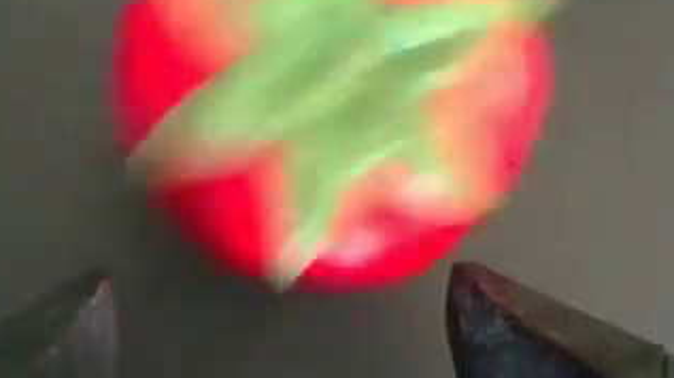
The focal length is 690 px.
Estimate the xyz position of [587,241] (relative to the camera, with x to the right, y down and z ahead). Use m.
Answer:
(0.053, 0.011, 0.159)

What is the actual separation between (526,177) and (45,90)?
109 mm

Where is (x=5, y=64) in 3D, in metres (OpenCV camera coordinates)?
(-0.077, -0.029, 0.149)

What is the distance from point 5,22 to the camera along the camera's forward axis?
15.0cm

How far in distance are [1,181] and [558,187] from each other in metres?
0.123

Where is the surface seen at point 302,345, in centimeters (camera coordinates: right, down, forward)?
(-0.8, 3.3, 14.8)

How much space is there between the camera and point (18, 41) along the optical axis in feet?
0.492

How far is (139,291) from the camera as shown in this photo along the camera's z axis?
0.145 metres

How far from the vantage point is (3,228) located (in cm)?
14.3

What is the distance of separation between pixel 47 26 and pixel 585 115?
0.124m

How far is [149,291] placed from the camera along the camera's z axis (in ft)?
0.476

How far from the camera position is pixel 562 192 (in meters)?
0.160

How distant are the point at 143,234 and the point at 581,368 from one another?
98 mm

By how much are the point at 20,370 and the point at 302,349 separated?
0.086m

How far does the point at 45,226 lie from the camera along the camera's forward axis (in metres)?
0.144

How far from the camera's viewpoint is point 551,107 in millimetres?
163

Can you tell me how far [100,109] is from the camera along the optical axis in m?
0.150
